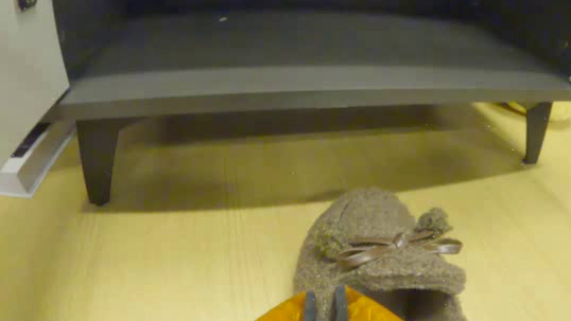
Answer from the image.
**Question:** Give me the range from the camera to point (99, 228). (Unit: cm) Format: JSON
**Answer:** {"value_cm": 25.9}

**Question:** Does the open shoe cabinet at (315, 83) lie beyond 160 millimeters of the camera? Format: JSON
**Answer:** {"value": true}

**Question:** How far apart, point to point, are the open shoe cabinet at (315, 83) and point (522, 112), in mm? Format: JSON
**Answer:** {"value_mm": 384}

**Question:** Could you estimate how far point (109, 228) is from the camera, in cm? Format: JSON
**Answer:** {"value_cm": 26.1}

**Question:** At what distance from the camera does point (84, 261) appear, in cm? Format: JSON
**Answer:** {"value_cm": 23.2}

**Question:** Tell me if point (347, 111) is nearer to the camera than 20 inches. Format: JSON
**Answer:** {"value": true}

